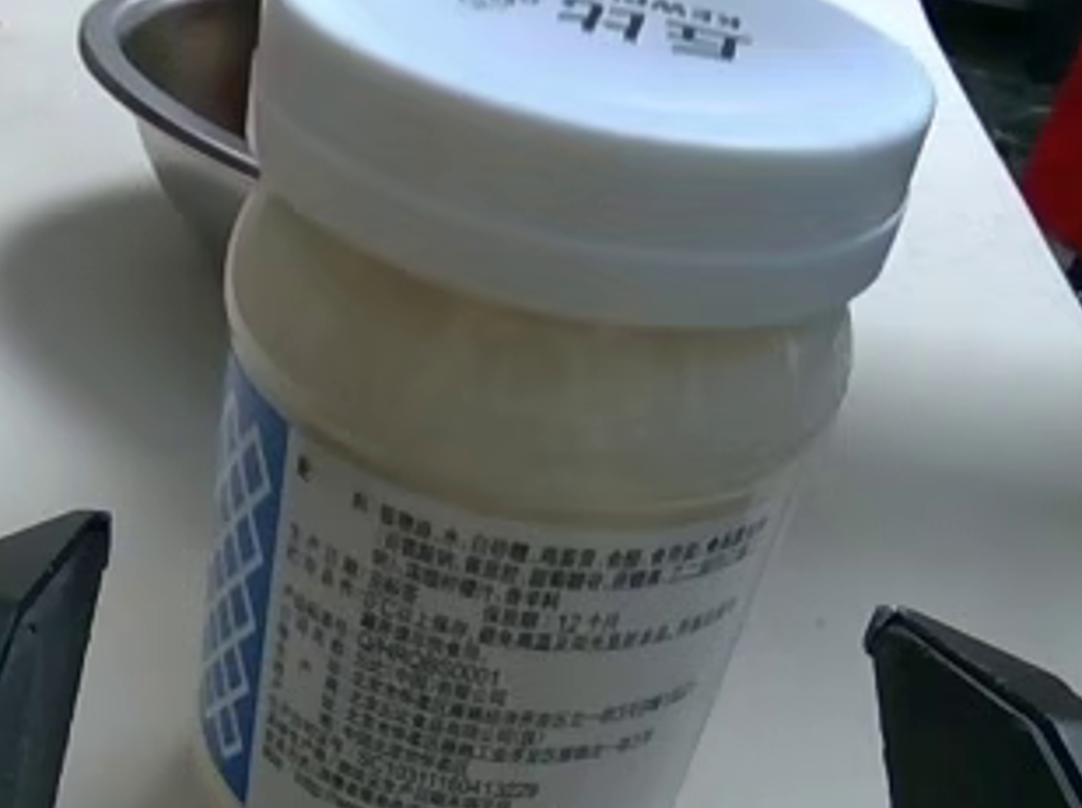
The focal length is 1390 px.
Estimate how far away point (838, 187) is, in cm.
11.0
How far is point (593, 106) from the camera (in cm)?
10.6
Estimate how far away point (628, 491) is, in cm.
12.0
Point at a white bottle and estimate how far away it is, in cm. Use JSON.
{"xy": [572, 211], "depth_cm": 10.7}
